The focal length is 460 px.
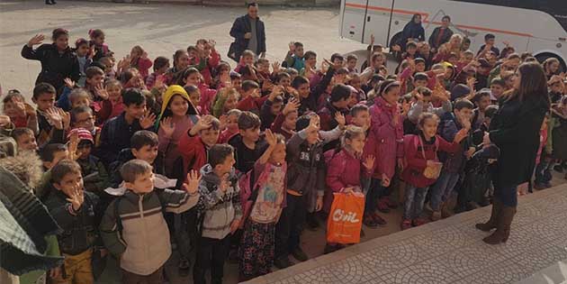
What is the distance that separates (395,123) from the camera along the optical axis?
196 inches

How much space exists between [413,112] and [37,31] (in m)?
13.7

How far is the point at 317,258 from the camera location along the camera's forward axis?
14.4 ft

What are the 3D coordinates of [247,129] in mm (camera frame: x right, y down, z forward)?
(-316, -112, 4117)

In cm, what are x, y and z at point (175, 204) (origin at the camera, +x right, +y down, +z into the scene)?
(-78, 45, 335)

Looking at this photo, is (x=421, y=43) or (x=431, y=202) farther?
(x=421, y=43)

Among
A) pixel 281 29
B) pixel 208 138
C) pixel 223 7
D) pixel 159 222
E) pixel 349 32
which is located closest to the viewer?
pixel 159 222

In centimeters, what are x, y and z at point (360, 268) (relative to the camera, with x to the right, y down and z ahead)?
(72, 117, 431)

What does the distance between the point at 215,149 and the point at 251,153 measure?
2.33 feet

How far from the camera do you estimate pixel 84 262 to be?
3.41 metres

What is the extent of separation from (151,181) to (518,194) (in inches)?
197

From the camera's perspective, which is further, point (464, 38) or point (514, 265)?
point (464, 38)

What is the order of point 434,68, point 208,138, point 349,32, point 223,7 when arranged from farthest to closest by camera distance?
point 223,7 → point 349,32 → point 434,68 → point 208,138

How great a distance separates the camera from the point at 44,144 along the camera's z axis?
13.4 ft

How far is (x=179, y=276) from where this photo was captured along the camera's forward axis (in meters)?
4.12

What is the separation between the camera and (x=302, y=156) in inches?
168

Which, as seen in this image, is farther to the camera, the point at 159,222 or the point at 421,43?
the point at 421,43

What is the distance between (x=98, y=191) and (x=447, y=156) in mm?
3631

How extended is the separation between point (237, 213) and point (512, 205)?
9.64 ft

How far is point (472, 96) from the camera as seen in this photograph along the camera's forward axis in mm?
6211

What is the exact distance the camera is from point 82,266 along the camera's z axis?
341 cm

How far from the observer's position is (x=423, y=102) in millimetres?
5559

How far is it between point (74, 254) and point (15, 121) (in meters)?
1.76
